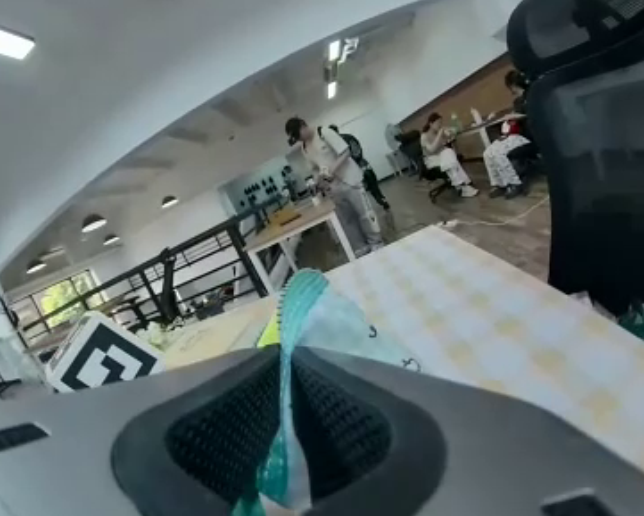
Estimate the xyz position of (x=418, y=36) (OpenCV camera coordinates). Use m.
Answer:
(1.738, -3.575, 3.511)

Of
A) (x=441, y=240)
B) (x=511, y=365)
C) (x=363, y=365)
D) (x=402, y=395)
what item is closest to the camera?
(x=402, y=395)

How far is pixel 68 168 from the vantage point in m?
2.338

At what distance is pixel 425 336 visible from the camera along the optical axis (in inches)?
14.30

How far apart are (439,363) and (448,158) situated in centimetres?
367.9

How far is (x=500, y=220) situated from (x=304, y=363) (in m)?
2.749

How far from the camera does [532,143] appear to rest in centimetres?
233.0

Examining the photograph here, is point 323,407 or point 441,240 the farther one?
point 441,240

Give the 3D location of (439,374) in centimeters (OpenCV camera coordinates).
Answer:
(13.4, 13.3, 29.5)

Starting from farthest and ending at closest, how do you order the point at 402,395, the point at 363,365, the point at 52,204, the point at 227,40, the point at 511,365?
1. the point at 52,204
2. the point at 227,40
3. the point at 511,365
4. the point at 363,365
5. the point at 402,395

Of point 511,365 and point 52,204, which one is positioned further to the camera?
point 52,204

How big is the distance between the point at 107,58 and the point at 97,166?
130.7 cm

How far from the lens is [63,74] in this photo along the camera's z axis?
1.897m

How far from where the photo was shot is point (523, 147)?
7.700 ft

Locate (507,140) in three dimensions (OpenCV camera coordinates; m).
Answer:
(1.993, -1.153, 2.421)

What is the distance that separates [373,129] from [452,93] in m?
1.727

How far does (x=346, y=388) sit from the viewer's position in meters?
0.081

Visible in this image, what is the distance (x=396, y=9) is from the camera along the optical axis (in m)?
2.019

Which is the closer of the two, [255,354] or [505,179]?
[255,354]

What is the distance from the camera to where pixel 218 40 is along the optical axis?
2032 mm

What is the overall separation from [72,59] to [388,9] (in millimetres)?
3722

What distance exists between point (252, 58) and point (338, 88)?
312.9 cm

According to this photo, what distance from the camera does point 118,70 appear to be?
6.615 feet
